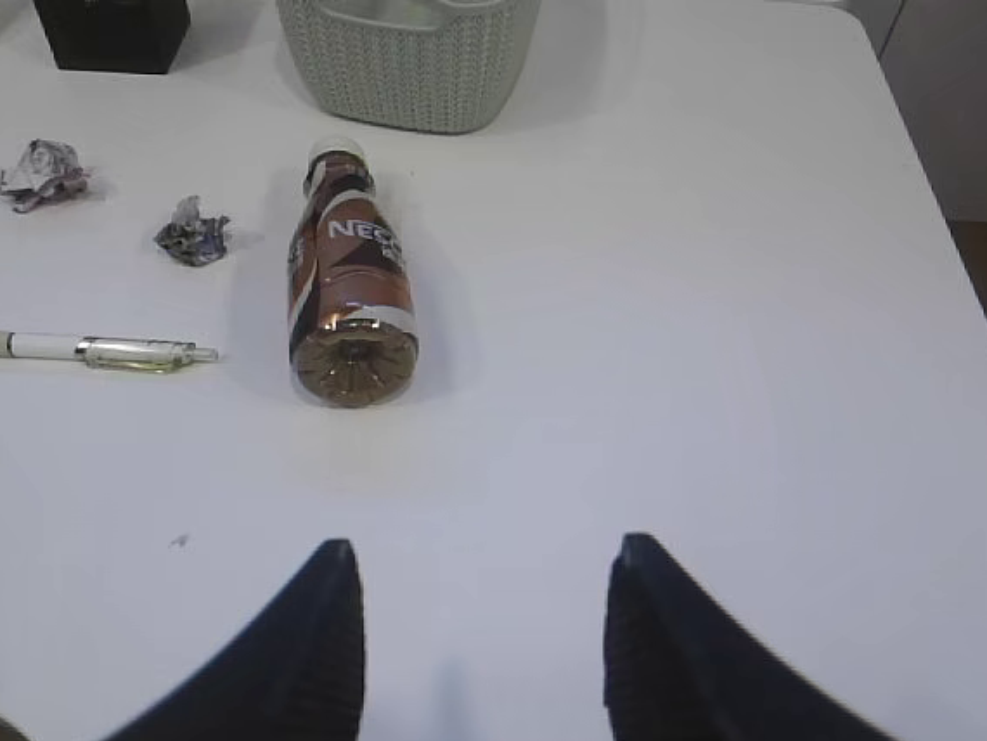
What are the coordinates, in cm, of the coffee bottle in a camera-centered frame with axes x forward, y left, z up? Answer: (36.5, 5.8, 2.1)
